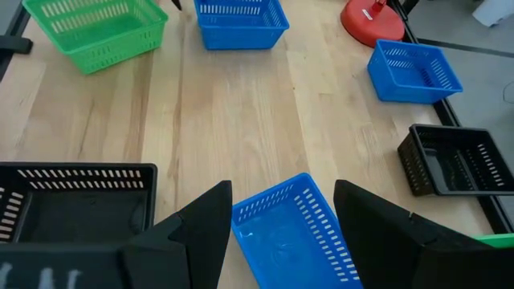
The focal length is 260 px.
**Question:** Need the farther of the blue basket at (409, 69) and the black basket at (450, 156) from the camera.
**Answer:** blue basket

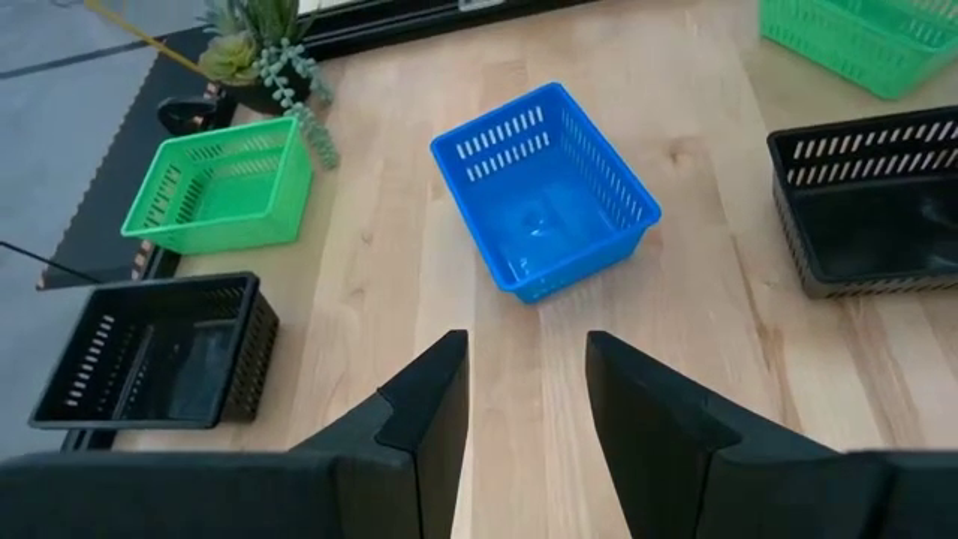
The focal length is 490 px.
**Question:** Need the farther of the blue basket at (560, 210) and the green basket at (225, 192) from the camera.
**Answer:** green basket

